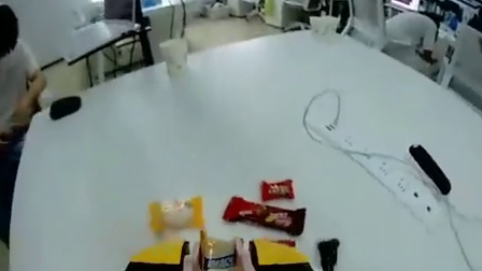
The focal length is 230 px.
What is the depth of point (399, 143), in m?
0.33
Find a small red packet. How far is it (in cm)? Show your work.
Location: (278, 189)
Edge pixels: (260, 191), (294, 189)
Size in pixels = √((294 - 260)² + (191 - 189)²) = 34 px
Real size ≈ 4.4 cm
Depth = focal length · real size / size in pixels = 230 · 4.4 / 34 = 29.8 cm
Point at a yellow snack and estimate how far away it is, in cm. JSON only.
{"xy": [176, 213], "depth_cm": 25.7}
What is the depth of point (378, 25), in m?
1.17
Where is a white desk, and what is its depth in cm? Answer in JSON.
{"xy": [227, 116], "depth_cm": 42.3}
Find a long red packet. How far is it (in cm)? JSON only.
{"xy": [265, 215], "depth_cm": 25.1}
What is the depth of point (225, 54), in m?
0.67
